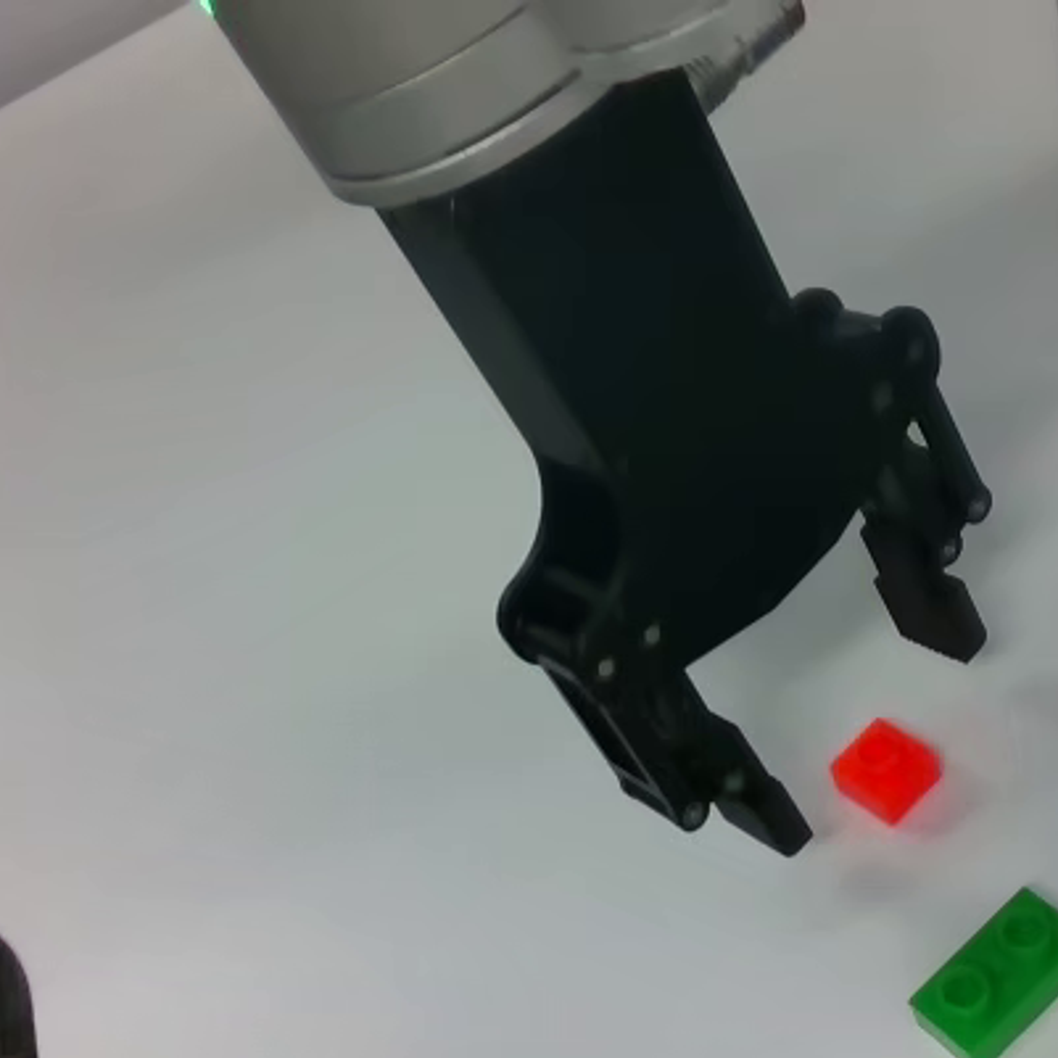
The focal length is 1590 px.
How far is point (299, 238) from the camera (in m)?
0.531
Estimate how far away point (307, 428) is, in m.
0.470
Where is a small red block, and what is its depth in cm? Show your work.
Pixel: (890, 769)
Endpoints: (846, 744), (926, 796)
Apparent size = √((926 − 846)² + (796 − 744)²) = 95 px
Physical size ≈ 1.9 cm
Depth = focal length × physical size ÷ apparent size = 1590 × 1.9 ÷ 95 = 31.8 cm
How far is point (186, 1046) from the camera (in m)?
0.356
